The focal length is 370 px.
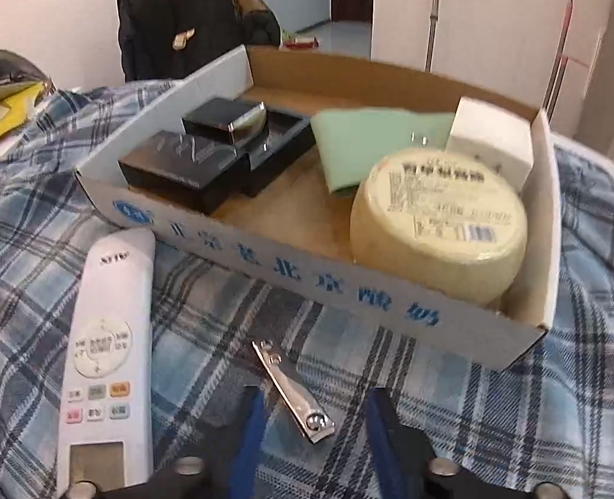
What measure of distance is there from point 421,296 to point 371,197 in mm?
39

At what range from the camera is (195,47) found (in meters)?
1.169

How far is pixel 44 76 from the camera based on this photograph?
407 mm

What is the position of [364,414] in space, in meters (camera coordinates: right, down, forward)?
(0.021, 0.060, 0.123)

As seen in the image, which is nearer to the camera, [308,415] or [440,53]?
[308,415]

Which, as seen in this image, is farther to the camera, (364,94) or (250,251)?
(364,94)

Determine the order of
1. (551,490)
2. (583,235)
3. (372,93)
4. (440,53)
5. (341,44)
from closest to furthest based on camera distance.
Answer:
1. (551,490)
2. (583,235)
3. (372,93)
4. (440,53)
5. (341,44)

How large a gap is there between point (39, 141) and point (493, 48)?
150.4 centimetres

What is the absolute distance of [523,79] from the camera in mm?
1179

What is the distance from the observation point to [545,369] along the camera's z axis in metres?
0.122

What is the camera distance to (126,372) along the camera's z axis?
0.119 meters

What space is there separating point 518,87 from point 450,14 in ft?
1.307

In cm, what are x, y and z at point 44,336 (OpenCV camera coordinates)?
(-13.4, 3.9, 14.8)

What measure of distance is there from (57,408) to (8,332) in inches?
2.73

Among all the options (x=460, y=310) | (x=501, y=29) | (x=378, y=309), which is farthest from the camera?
(x=501, y=29)

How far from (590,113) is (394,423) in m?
1.509

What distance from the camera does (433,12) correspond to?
1.166 m

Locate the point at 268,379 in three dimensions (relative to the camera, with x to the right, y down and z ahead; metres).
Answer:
(-0.015, 0.050, 0.134)

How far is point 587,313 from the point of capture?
5.41 inches

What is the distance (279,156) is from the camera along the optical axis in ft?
0.678

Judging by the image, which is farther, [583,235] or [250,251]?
[583,235]

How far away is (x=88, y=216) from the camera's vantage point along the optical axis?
0.209 m

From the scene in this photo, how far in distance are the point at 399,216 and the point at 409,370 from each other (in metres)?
0.060
